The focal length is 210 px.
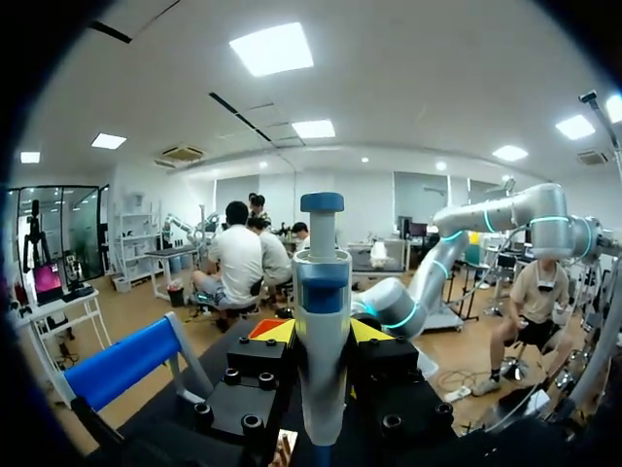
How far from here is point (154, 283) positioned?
2544 millimetres

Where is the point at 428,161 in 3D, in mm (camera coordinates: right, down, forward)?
(2316, -1793, 3796)

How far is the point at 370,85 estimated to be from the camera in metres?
1.663

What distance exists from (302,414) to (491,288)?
439.1 centimetres

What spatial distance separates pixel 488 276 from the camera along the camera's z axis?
330.9cm

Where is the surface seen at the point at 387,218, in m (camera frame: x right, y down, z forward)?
(1.729, -0.661, 5.198)

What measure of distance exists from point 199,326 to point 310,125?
3.079 metres

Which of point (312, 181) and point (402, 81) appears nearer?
point (402, 81)

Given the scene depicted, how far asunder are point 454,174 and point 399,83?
4024 millimetres

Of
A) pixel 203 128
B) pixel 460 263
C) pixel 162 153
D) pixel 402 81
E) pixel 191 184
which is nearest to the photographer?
pixel 402 81

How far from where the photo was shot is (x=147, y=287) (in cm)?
285.5

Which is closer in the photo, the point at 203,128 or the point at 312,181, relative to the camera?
the point at 203,128

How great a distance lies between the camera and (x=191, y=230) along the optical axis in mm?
2460

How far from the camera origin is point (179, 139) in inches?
98.93

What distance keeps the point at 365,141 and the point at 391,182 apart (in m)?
1.981

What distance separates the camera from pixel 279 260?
2.359 m

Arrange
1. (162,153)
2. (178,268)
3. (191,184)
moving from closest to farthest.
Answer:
1. (162,153)
2. (178,268)
3. (191,184)

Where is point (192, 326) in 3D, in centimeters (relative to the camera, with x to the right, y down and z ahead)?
(-151.3, 97.5, 195.2)

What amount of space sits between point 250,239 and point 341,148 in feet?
9.018

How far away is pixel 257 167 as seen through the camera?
4774mm

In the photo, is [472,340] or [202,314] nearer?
[472,340]

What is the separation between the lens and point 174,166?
11.890ft

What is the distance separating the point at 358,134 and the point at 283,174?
289.8 cm
